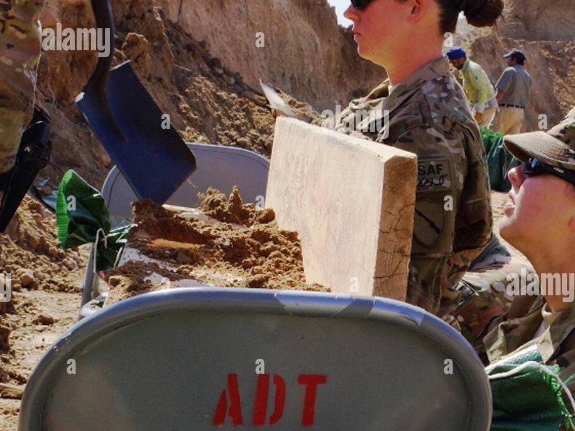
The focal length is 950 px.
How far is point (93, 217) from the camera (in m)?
2.930
